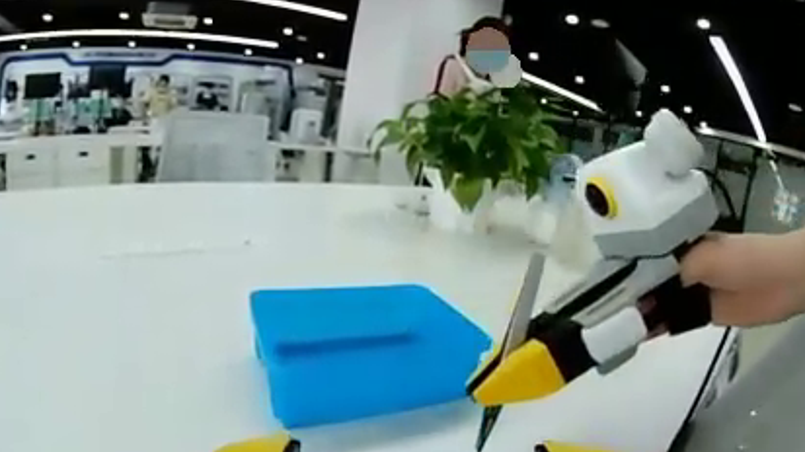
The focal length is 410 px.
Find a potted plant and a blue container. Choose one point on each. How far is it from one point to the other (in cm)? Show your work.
Potted plant: pixel (488, 145), depth ≈ 75.8 cm
Blue container: pixel (402, 361), depth ≈ 27.1 cm
Gap in the image plane ≈ 30.1 cm
Depth gap = 75.8 - 27.1 = 48.7 cm
Distance = sqrt(gap in the image plane^2 + depth gap^2) = sqrt(30.1^2 + 48.7^2) = 57.3 cm
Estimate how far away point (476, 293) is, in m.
0.557
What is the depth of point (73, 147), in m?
1.789
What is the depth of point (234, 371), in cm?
30.0
